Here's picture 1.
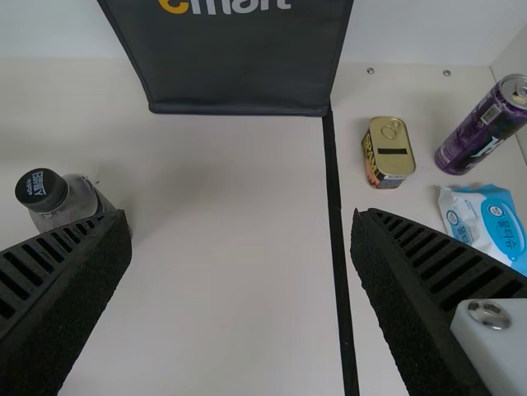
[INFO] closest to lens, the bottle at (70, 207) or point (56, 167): the bottle at (70, 207)
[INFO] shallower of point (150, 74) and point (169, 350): point (169, 350)
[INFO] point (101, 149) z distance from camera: 51 centimeters
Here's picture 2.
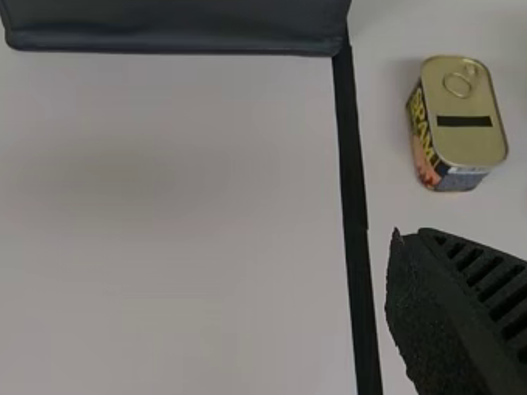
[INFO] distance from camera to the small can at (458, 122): 47 centimeters
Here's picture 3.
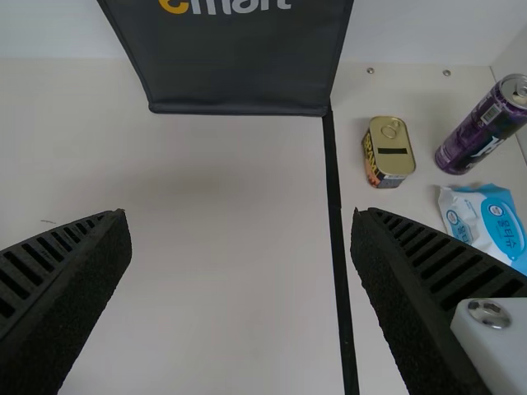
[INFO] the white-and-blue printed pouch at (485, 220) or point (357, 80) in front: the white-and-blue printed pouch at (485, 220)
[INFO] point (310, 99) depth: 52 centimeters
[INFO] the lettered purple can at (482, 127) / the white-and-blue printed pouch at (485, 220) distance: 12 centimeters
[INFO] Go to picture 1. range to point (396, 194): 48 centimeters
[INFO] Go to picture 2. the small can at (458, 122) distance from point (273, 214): 16 centimeters
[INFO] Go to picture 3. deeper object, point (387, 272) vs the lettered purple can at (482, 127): the lettered purple can at (482, 127)
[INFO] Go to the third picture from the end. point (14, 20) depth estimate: 53 centimeters
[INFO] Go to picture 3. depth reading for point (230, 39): 42 centimeters
